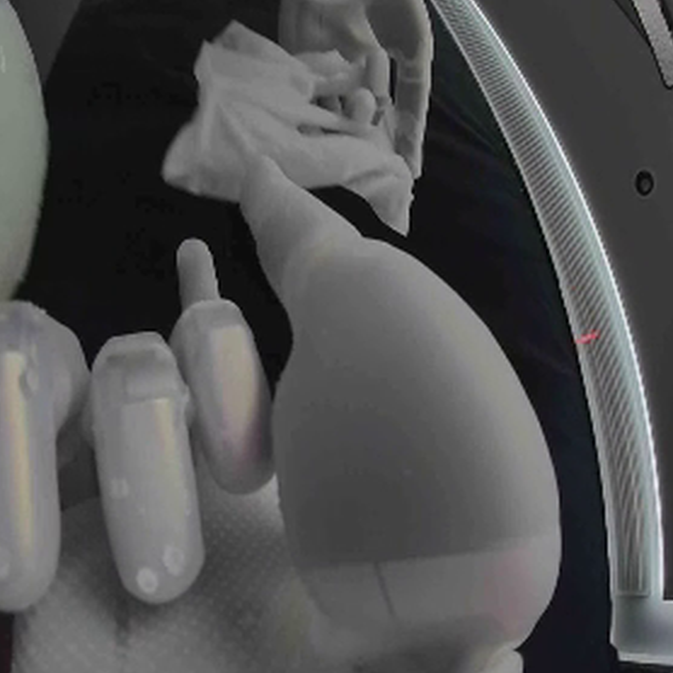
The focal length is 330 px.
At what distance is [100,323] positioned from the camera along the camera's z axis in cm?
48.1

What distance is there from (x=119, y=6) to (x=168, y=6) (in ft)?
0.55

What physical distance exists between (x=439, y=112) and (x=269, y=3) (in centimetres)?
77.7

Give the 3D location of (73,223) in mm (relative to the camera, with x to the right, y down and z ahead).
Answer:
(-515, -173, 492)

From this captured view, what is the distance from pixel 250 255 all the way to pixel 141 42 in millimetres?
670

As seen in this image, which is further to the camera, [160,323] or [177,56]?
[177,56]

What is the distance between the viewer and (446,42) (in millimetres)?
1562

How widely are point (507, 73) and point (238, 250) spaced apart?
5.322 feet

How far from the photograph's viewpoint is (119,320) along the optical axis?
501mm

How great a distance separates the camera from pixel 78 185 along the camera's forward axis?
1.714 ft

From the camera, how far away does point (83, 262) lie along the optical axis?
1.598 feet

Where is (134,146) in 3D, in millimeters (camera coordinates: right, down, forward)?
(-462, -352, 606)

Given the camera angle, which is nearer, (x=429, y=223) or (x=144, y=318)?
(x=144, y=318)

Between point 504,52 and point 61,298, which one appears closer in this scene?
point 61,298

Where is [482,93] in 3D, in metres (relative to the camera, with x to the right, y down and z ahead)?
(0.842, -1.043, 1.517)

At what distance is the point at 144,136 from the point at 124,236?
237 millimetres

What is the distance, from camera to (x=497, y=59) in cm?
140.0

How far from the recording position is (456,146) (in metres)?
1.19

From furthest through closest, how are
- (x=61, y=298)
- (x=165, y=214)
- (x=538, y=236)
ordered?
(x=538, y=236) → (x=165, y=214) → (x=61, y=298)

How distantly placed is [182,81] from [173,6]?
353 mm

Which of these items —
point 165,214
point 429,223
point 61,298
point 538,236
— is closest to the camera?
point 61,298

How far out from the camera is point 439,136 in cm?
115.4

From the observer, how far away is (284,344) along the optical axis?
0.64 metres
